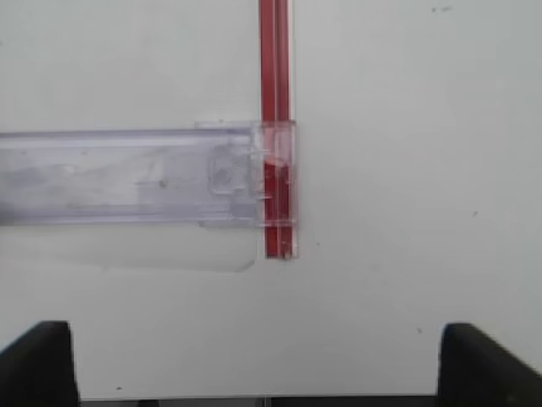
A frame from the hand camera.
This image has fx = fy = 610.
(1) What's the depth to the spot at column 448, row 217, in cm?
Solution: 23.0 cm.
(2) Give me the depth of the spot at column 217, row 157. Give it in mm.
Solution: 225 mm.
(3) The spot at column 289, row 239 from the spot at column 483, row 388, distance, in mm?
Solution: 135 mm.
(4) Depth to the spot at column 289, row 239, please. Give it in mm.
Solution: 230 mm.
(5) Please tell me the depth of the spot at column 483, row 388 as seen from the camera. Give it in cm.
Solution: 9.9 cm.
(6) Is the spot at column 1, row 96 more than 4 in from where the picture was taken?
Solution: Yes.
